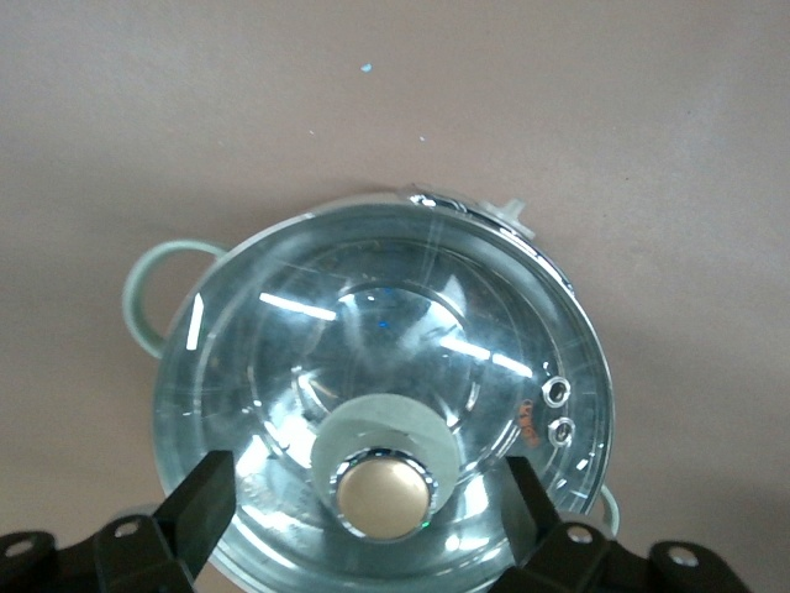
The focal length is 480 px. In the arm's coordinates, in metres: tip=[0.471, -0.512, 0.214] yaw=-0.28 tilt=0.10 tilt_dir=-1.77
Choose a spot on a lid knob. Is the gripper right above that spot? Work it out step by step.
Lid knob: at (384, 492)
Spot straight below the gripper: (373, 430)
Offset right in the picture ≈ 0.005 m
Offset up in the picture ≈ -0.019 m
Picture right, in the arm's axes = (cos(yaw), sin(yaw)) = (cos(-0.28), sin(-0.28)) = (0.961, -0.276)
Picture up, in the arm's axes = (-sin(yaw), cos(yaw)) = (0.276, 0.961)
Move = offset right · picture right + offset up · picture up = 0.005 · (0.961, -0.276) + (-0.019) · (0.276, 0.961) = (0.000, -0.020) m
Target = tip + move = (0.471, -0.512) + (0.000, -0.020) = (0.471, -0.532) m
Distance to move = √(0.000² + (-0.020)²) = 0.02000 m
Lined up (within 0.02 m)? 0.02000 ≥ 0.02, so no
